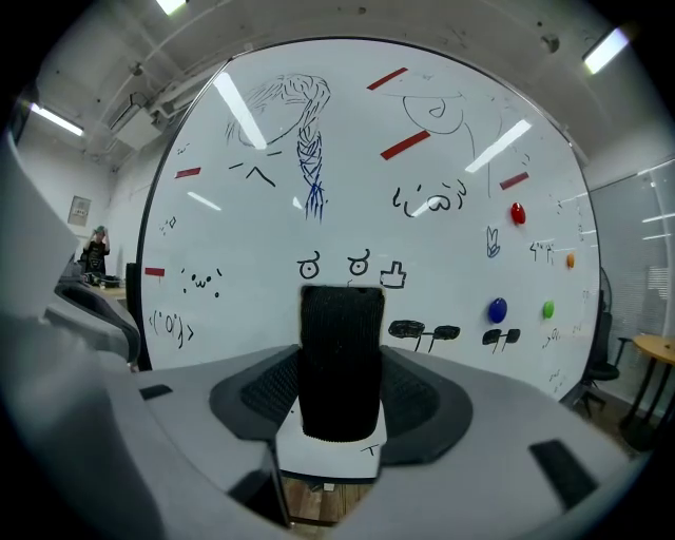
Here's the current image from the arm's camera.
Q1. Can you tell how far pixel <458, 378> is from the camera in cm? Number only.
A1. 4.5

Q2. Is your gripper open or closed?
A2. My gripper is closed around a black object.

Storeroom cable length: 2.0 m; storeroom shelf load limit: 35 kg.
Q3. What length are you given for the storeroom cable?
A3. The storeroom cable is 2.0 m long.

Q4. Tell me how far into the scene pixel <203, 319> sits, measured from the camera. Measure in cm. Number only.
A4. 14.9

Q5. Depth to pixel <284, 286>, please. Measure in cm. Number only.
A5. 14.7

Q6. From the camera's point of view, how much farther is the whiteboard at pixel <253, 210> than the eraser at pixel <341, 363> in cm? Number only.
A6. 7.0

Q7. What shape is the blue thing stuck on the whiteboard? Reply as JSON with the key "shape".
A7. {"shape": "round"}

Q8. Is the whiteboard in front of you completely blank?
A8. No, it has drawings on it.

